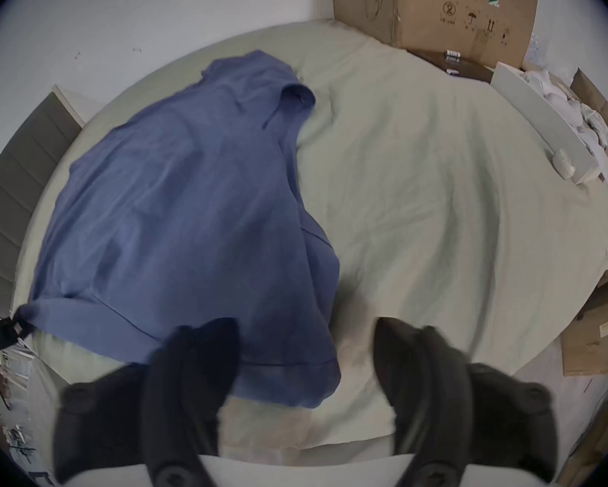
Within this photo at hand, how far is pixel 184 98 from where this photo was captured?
277 mm

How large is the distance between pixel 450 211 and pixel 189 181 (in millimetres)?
226

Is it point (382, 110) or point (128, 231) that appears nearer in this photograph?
point (128, 231)

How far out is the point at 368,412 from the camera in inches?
3.88

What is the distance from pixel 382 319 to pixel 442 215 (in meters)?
0.097

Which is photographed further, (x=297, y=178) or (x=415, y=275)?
(x=297, y=178)

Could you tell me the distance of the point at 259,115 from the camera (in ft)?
0.684

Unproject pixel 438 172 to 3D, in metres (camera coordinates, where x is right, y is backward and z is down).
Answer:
(0.122, -0.159, -0.063)

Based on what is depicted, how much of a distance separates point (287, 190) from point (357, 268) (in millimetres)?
74

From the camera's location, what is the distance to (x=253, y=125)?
202 millimetres

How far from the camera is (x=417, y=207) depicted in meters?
0.147

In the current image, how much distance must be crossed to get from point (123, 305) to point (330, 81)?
0.357 m

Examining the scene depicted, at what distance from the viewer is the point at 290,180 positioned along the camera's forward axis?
17.1 centimetres

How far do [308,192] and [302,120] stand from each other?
0.103 metres

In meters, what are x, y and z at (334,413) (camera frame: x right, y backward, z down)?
(0.018, -0.101, 0.104)

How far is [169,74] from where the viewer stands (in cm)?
45.4

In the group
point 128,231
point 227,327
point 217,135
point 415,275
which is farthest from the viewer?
point 217,135

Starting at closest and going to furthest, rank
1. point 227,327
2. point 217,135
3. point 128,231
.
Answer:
point 227,327 → point 128,231 → point 217,135

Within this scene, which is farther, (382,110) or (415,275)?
(382,110)

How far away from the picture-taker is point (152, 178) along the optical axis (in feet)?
0.640

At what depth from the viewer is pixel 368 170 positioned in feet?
0.550

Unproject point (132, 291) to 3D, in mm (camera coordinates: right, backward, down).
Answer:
(-134, -128, 39)

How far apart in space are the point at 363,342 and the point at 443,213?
0.115 metres
